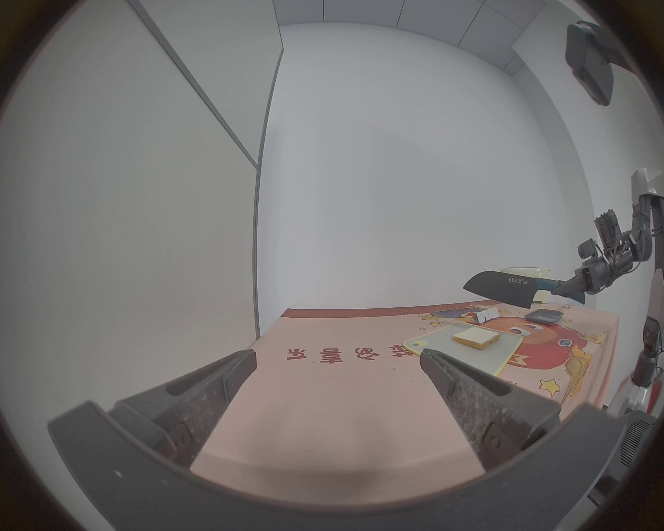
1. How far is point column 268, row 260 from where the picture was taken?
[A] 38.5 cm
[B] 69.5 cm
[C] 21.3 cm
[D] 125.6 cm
[B] 69.5 cm
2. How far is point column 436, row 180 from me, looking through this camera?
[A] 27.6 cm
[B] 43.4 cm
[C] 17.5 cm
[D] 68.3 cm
[D] 68.3 cm
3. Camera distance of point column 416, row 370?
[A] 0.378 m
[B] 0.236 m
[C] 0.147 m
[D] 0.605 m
[B] 0.236 m
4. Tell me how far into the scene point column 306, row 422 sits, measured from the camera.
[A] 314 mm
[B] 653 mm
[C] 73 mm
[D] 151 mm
[D] 151 mm
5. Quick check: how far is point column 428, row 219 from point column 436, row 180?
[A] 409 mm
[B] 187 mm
[B] 187 mm
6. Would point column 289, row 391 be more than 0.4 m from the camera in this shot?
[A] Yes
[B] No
[B] No
